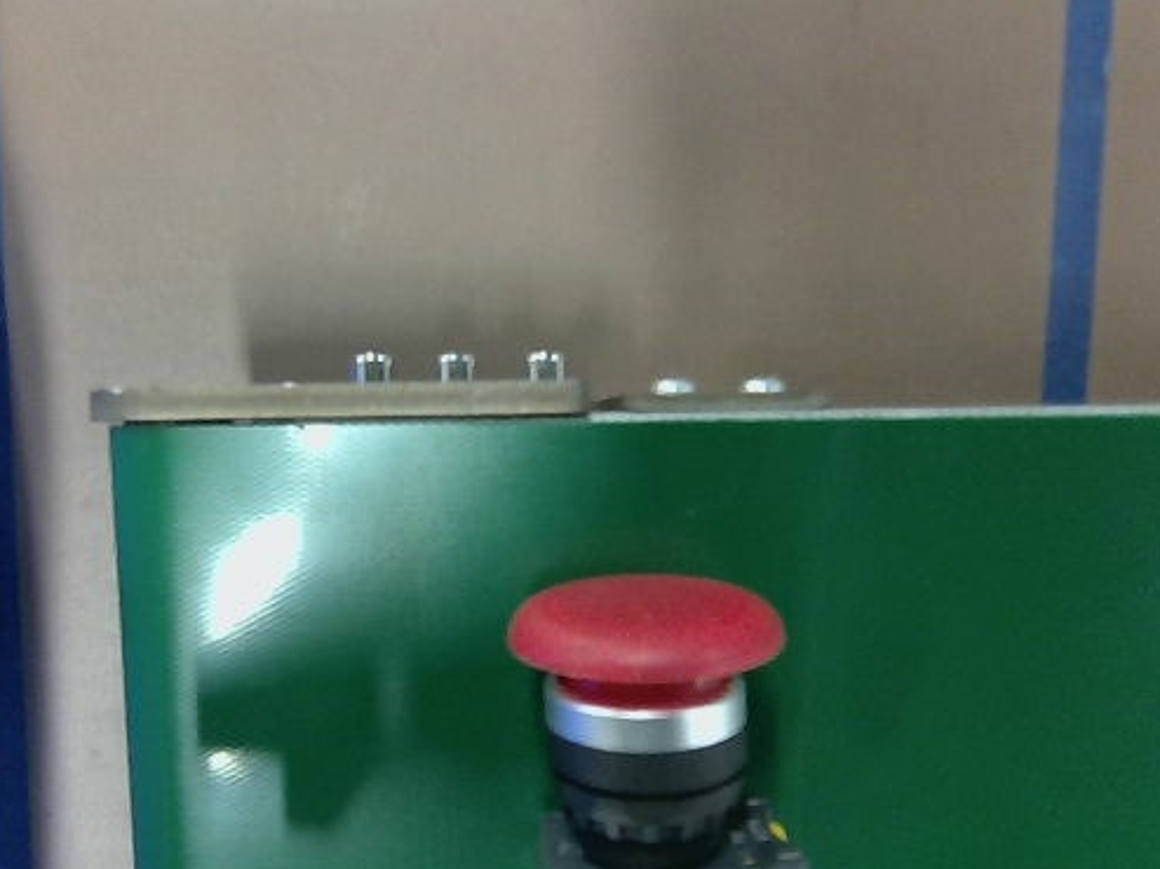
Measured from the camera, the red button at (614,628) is 7in away.
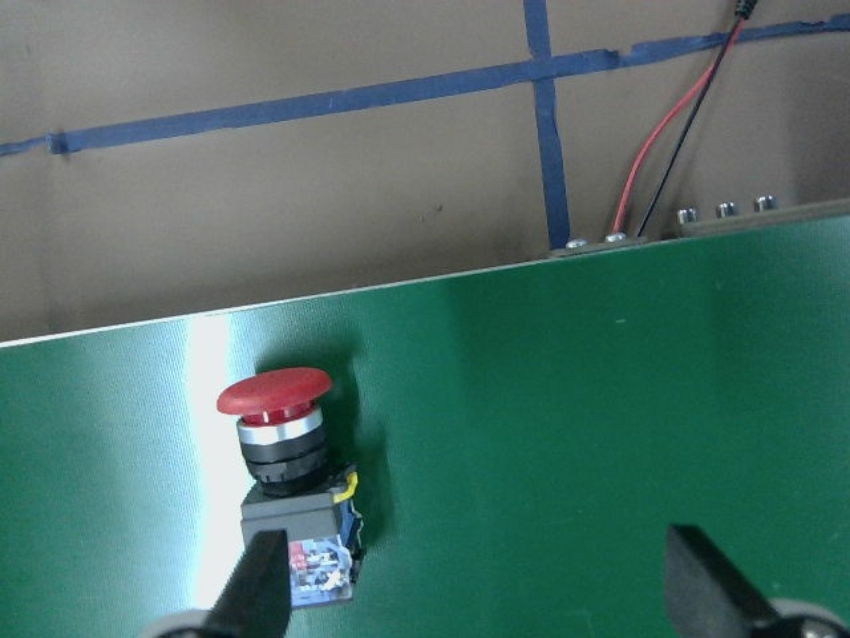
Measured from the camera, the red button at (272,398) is 8in away.
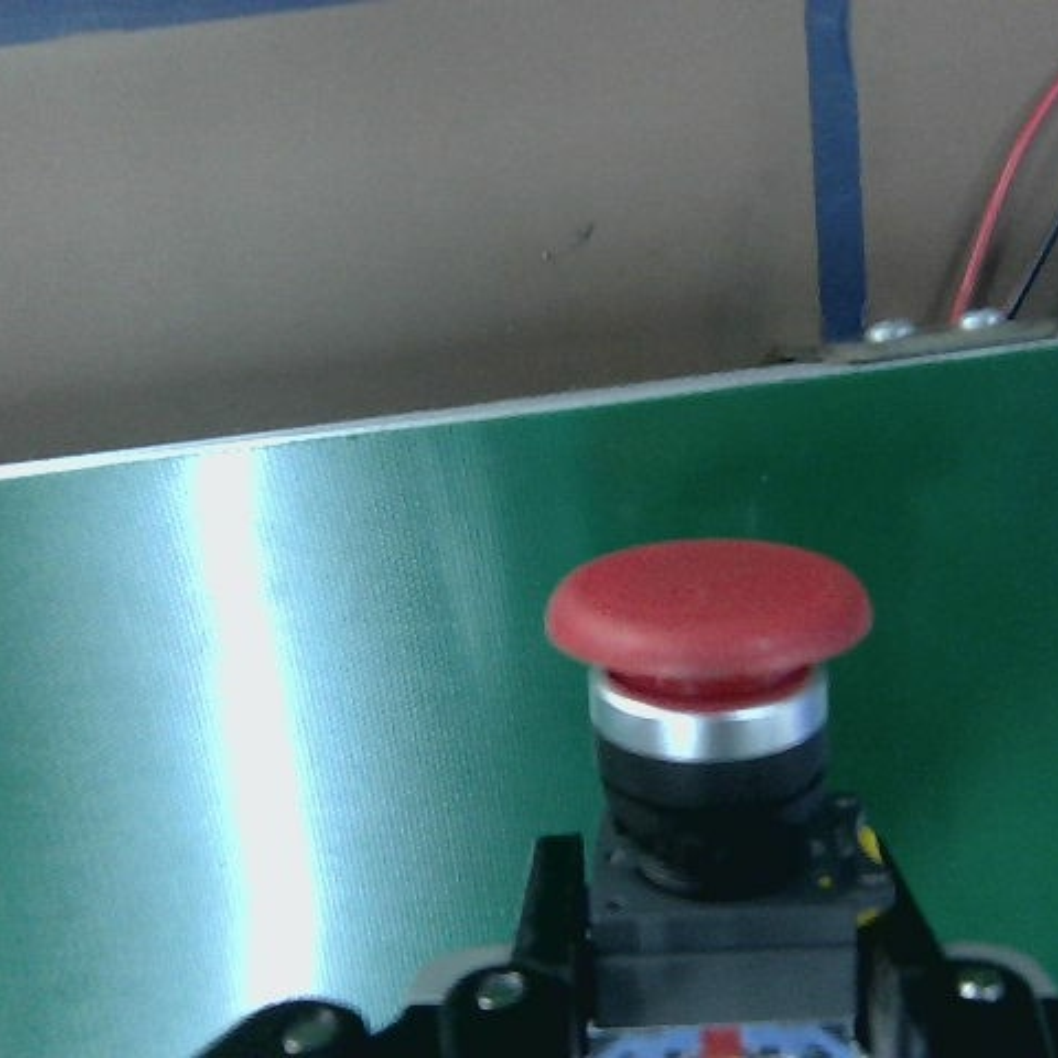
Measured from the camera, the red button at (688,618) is 5in away.
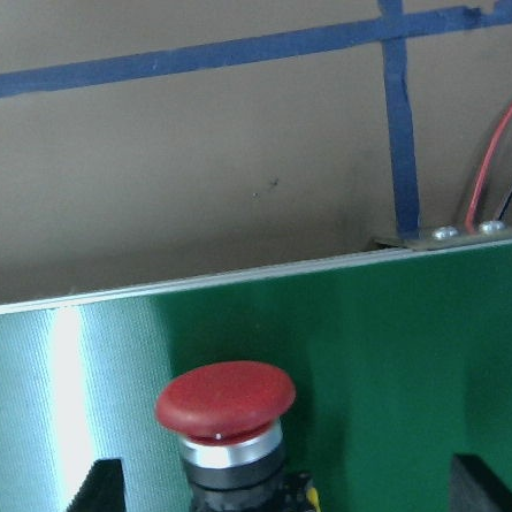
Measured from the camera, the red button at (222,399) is 6in away.
